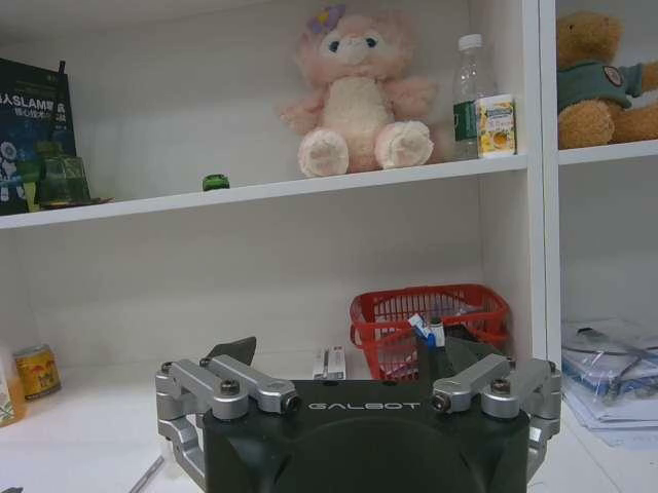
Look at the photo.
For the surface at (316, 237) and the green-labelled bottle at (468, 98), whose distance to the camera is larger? The surface at (316, 237)
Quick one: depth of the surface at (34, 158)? 0.719 m
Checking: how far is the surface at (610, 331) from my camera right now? 0.716 m
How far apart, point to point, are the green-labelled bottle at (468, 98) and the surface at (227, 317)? 0.609 m
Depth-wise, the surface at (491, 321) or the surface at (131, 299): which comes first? The surface at (491, 321)
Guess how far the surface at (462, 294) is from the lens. 0.777 m
